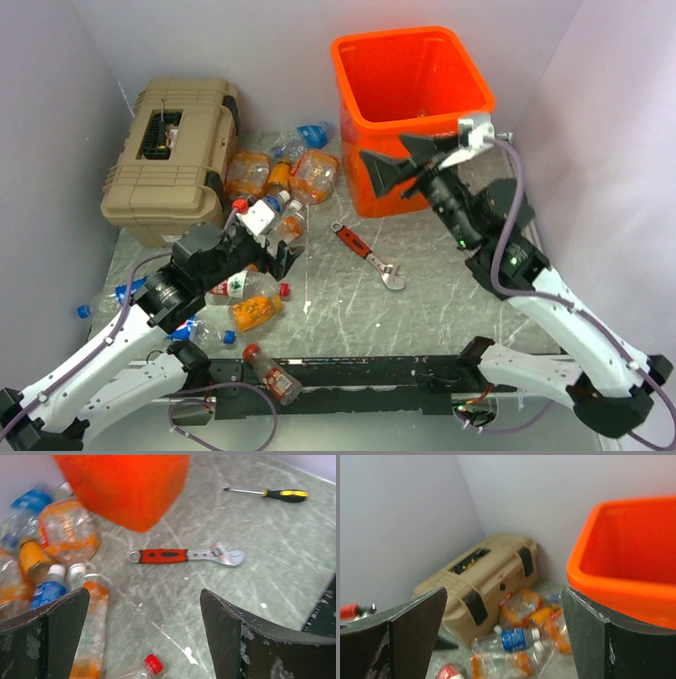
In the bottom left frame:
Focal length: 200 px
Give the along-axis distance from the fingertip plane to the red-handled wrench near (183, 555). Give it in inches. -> approx. 8.7 inches
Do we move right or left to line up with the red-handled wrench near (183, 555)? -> right
